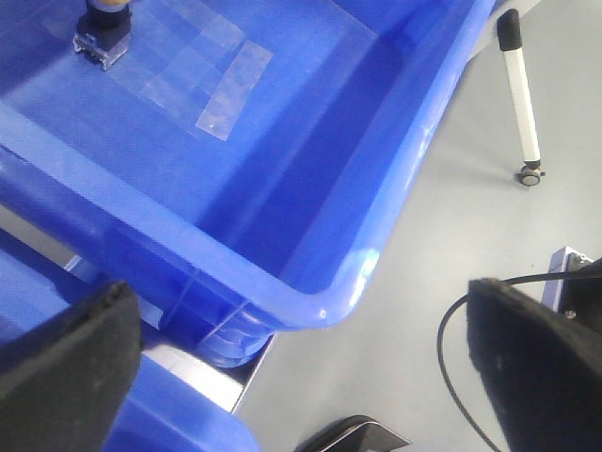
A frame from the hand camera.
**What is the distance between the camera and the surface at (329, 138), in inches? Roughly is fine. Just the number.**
17

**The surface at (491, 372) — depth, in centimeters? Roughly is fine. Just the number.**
10

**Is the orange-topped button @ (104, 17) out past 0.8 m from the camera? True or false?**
False.

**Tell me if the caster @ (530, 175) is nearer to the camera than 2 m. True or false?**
True.

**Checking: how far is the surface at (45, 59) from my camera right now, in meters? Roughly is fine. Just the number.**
0.35

